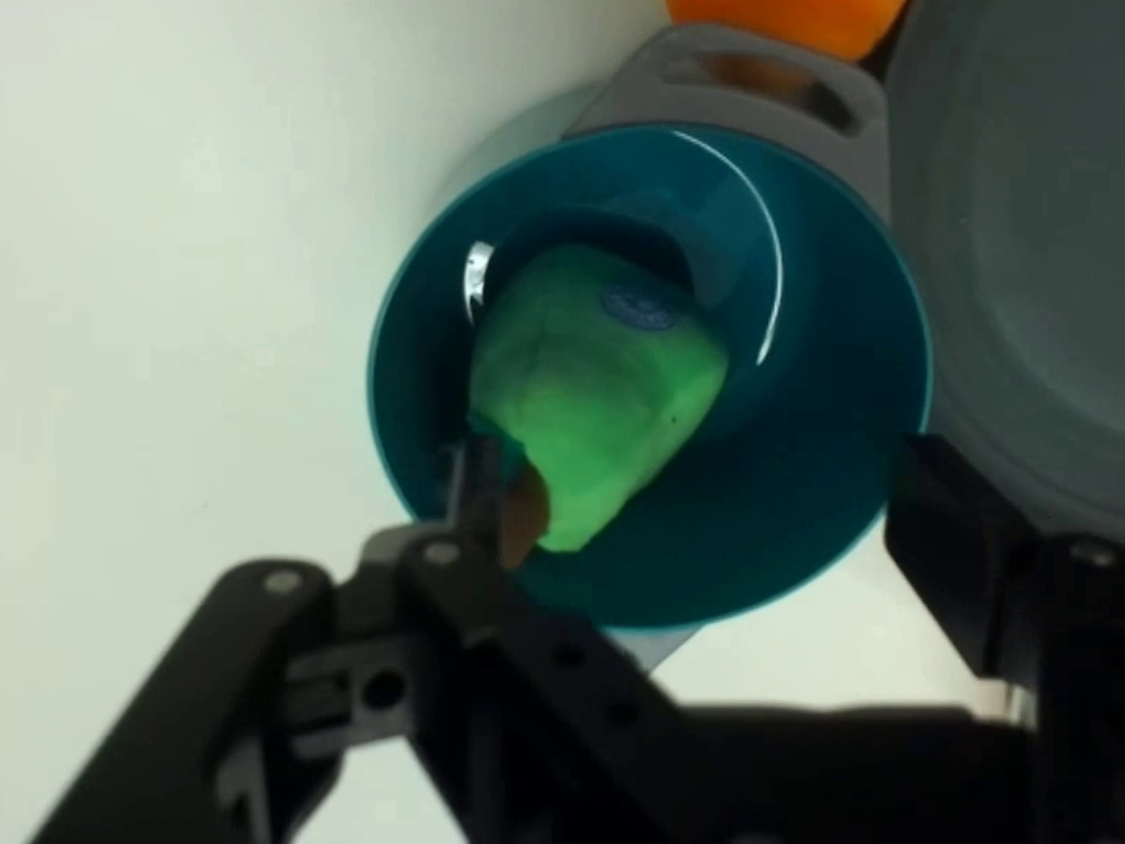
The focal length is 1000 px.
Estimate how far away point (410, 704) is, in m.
0.119
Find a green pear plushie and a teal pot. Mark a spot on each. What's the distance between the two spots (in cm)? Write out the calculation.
Green pear plushie: pixel (600, 391), depth ≈ 22.1 cm
Teal pot: pixel (804, 505), depth ≈ 23.7 cm
Difference across the image ≈ 5.7 cm
Depth difference = 23.7 − 22.1 = 1.6 cm
Straight-line distance = √(difference across the image² + depth difference²) = √(5.7² + 1.6²) = 5.9 cm
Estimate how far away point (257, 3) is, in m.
0.256
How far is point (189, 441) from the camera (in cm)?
30.8
